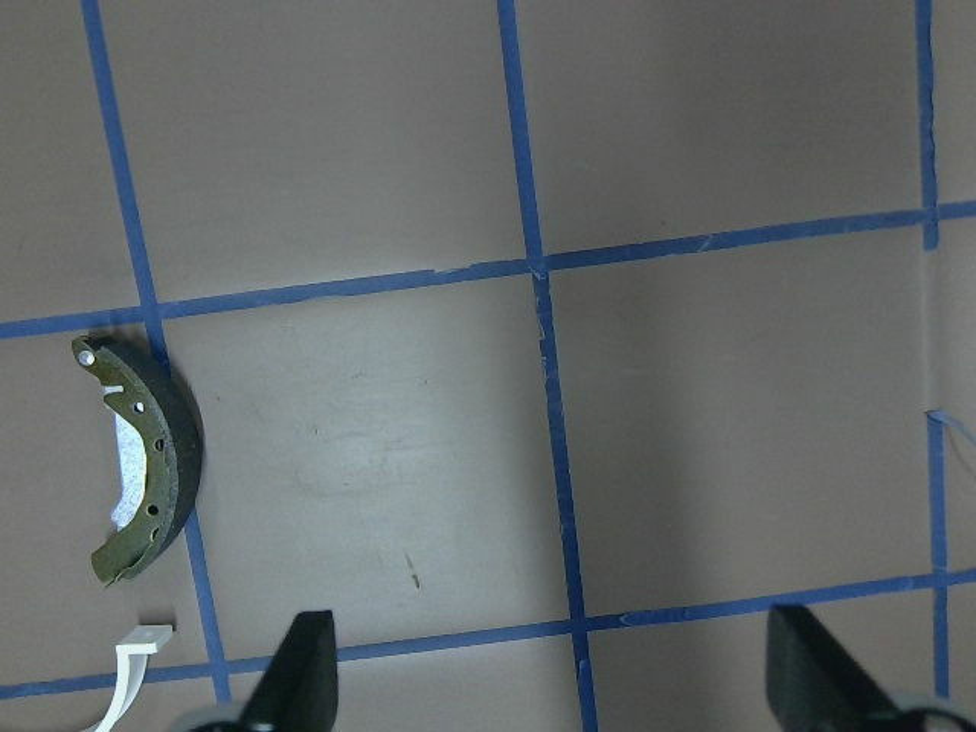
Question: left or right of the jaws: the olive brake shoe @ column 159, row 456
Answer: Left.

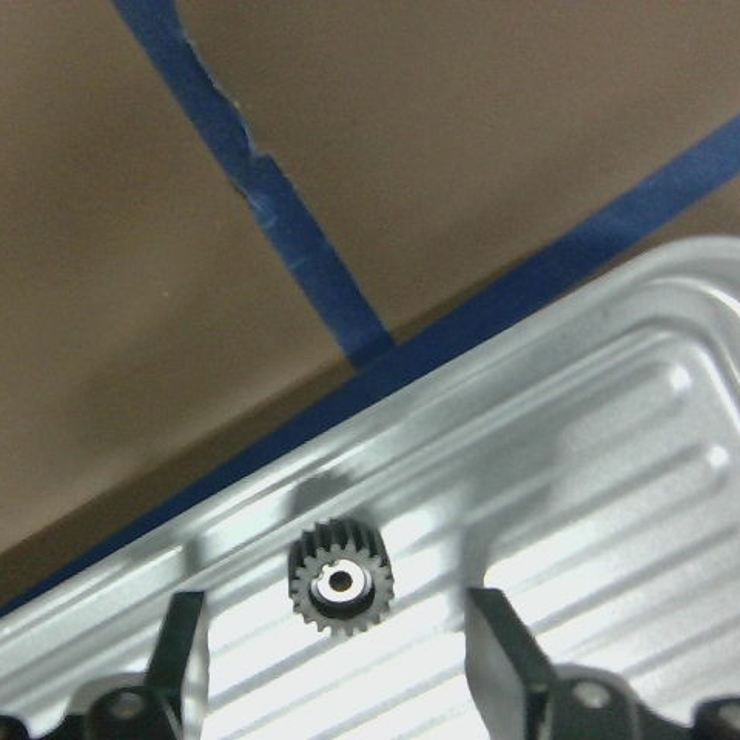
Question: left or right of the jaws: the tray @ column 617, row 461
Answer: Right.

